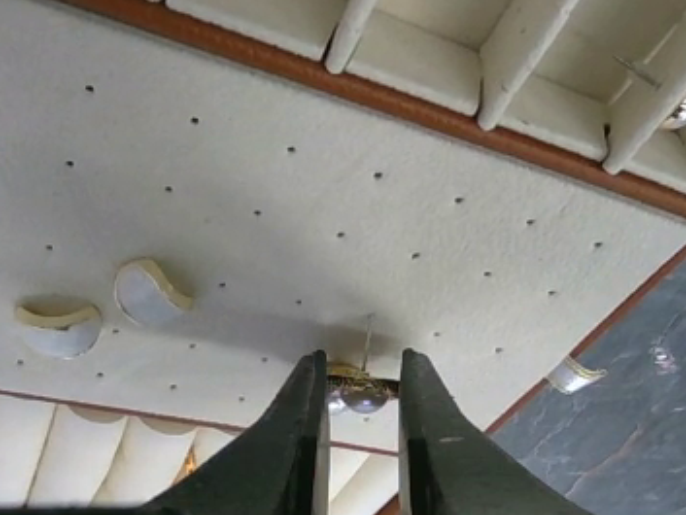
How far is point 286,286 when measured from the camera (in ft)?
0.450

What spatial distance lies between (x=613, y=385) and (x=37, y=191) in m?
0.162

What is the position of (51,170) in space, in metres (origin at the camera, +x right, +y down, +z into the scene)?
(-0.044, -0.013, 0.116)

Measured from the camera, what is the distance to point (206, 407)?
165 millimetres

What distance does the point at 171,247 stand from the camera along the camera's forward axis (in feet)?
0.423

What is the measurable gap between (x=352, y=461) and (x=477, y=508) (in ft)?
0.394

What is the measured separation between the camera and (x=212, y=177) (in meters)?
0.118

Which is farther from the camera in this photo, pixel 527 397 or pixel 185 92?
pixel 527 397

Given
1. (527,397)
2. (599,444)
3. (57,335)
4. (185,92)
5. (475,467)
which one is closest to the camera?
(475,467)

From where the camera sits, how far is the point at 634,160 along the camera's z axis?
123 millimetres

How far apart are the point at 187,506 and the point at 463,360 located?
0.090 meters

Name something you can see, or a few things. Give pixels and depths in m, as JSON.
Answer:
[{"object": "tiny stud earring", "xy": [360, 399], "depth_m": 0.151}]

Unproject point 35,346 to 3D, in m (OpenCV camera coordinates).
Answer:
(-0.055, 0.016, 0.140)

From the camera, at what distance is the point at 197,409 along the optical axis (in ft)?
0.544

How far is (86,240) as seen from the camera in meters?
0.127

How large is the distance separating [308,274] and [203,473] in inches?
2.11

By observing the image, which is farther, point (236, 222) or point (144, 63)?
point (236, 222)

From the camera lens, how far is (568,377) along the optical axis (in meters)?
0.159
